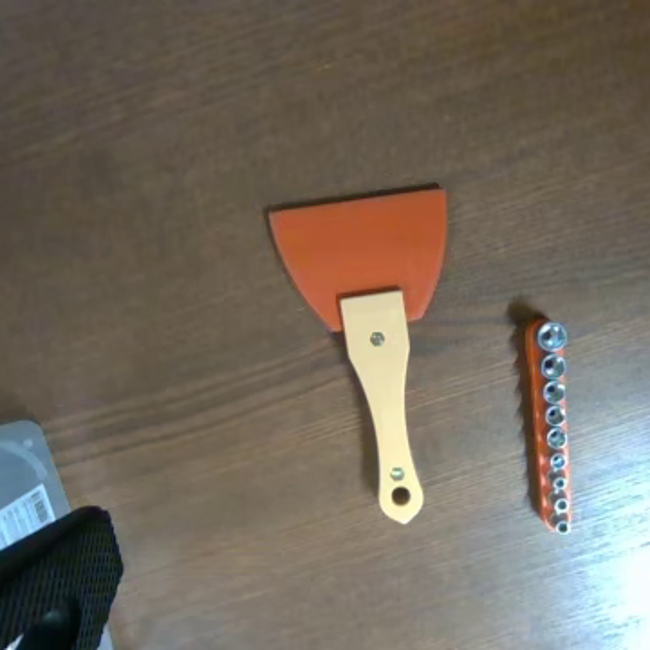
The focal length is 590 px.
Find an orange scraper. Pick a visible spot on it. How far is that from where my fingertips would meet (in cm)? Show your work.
Where the fingertips would meet: pixel (390, 538), depth ≈ 9.5 cm
Orange scraper: pixel (363, 244), depth ≈ 32.4 cm
Forward = object depth − fingertip depth = 32.4 − 9.5 = 22.9 cm
Right of the fingertips ≈ -1.5 cm
Down from the fingertips ≈ -7.8 cm
Straight-line distance = √(forward² + right² + down²) = √(22.9² + (-1.5)² + (-7.8)²) = 24.2 cm
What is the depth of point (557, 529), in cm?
33.4
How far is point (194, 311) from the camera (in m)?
0.333
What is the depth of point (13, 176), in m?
0.326
